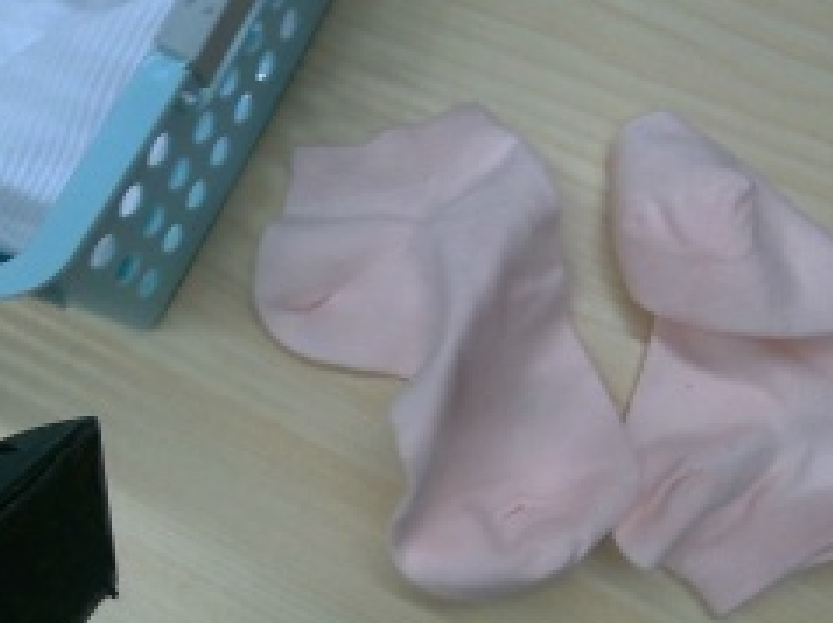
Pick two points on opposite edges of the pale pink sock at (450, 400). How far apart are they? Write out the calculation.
True size ≈ 14.8 cm
Opposite edges: (374, 140), (506, 590)
Size in the image = sqrt((506 - 374)^2 + (590 - 140)^2) = 469 px
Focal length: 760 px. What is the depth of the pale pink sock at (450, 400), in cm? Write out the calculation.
Distance from the camera = focal length * true size / size in the image = 760 * 14.8 / 469 = 24.0 cm
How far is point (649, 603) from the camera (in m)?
0.224
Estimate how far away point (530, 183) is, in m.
0.241
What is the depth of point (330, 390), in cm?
23.9
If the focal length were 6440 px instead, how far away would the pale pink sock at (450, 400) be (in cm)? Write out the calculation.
Distance from the camera = focal length * true size / size in the image = 6440 * 14.8 / 469 = 203.2 cm
